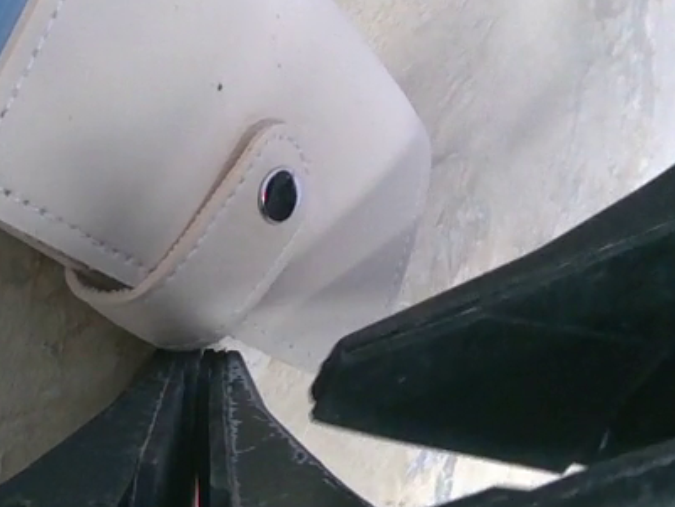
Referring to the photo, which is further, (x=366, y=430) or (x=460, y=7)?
(x=460, y=7)

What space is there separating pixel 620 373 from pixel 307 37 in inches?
3.19

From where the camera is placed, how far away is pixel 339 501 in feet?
0.25

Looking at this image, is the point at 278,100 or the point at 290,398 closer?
the point at 278,100

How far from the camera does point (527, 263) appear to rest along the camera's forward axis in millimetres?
120

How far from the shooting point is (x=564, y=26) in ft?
0.97

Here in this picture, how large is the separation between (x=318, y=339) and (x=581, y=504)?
8.2cm

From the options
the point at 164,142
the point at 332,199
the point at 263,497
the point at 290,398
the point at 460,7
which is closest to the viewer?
the point at 263,497

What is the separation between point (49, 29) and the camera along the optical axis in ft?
0.30

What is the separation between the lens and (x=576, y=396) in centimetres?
13.2

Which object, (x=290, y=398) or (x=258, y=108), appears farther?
(x=290, y=398)

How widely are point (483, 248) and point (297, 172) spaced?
0.469 feet

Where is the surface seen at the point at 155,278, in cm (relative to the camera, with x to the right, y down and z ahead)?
(-2.9, 0.4, 11.3)

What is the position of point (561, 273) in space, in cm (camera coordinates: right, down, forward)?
(3.4, 0.3, 11.7)

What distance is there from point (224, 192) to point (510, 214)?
17.8 cm

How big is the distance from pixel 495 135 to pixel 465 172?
2.4 centimetres

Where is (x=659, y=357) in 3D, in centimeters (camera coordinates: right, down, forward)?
(5.5, 1.8, 13.3)

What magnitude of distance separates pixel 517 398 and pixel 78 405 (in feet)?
0.26

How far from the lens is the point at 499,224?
26.9 centimetres

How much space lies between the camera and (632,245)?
11.8 cm

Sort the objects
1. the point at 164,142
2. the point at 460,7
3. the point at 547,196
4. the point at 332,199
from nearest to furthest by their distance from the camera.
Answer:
the point at 164,142, the point at 332,199, the point at 460,7, the point at 547,196

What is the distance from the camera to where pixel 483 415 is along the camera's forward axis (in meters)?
0.13

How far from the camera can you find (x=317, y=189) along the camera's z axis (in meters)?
0.14
